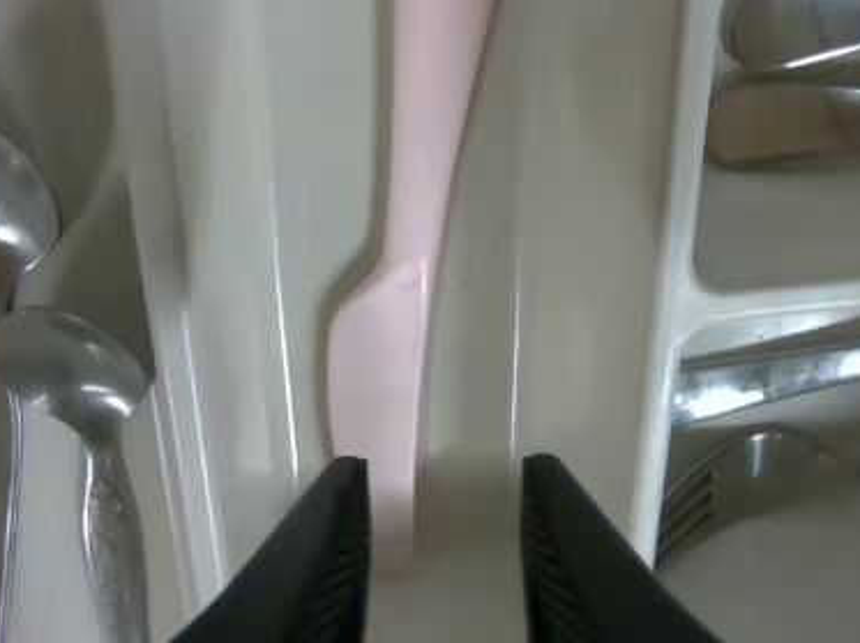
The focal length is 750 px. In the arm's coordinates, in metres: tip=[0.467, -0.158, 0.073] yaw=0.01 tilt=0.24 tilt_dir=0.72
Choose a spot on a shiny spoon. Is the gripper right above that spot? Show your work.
Shiny spoon: pixel (775, 120)
Going straight down, the gripper lands at: (384, 277)
Offset right in the image ~ 0.086 m
Offset up in the image ~ 0.035 m
Image right, in the arm's axes = (cos(yaw), sin(yaw)) = (cos(0.01), sin(0.01)) = (1.000, 0.010)
Image up, in the arm's axes = (-sin(yaw), cos(yaw)) = (-0.010, 1.000)
Move = offset right * image right + offset up * image up = 0.086 * (1.000, 0.010) + 0.035 * (-0.010, 1.000) = (0.086, 0.036) m
New position = tip + move = (0.467, -0.158) + (0.086, 0.036) = (0.553, -0.122) m
Distance to move = sqrt(0.086**2 + 0.036**2) = 0.093 m
Lined up (within 0.02 m)? 0.093 >= 0.02, so no
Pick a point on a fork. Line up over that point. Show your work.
Fork: pixel (775, 466)
Going straight down, the gripper lands at: (384, 277)
Offset right in the image ~ 0.105 m
Offset up in the image ~ -0.060 m
Image right, in the arm's axes = (cos(yaw), sin(yaw)) = (cos(0.01), sin(0.01)) = (1.000, 0.010)
Image up, in the arm's axes = (-sin(yaw), cos(yaw)) = (-0.010, 1.000)
Move = offset right * image right + offset up * image up = 0.105 * (1.000, 0.010) + (-0.060) * (-0.010, 1.000) = (0.106, -0.059) m
New position = tip + move = (0.467, -0.158) + (0.106, -0.059) = (0.573, -0.217) m
Distance to move = sqrt(0.106**2 + (-0.059)**2) = 0.121 m
Lined up before moving (within 0.02 m)? 0.121 >= 0.02, so no
